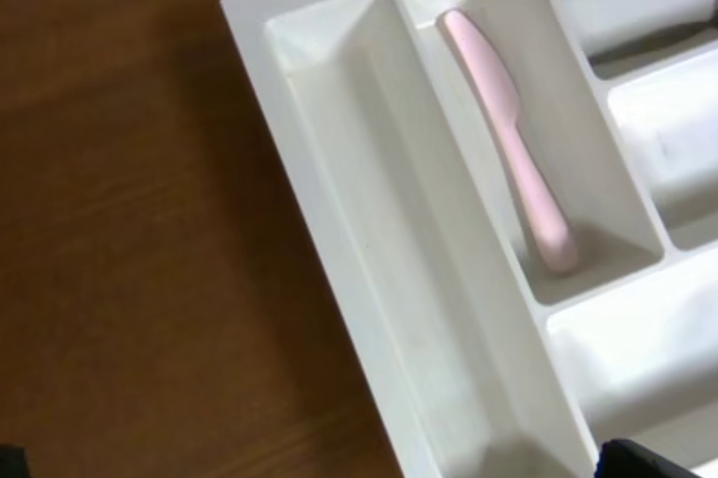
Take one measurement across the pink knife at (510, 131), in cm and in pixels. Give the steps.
Real size ≈ 17.4 cm
Edge pixels: (461, 13), (568, 271)
Size in the image = √((568 − 461)² + (271 − 13)²) = 279 px
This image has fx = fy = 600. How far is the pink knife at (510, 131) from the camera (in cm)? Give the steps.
Depth = focal length × real size ÷ size in the image = 600 × 17.4 ÷ 279 = 37.4 cm
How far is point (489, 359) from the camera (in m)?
0.35
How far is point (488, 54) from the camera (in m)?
0.37
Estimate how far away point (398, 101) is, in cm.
35.6
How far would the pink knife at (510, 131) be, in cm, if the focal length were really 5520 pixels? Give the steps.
Depth = focal length × real size ÷ size in the image = 5520 × 17.4 ÷ 279 = 344.3 cm
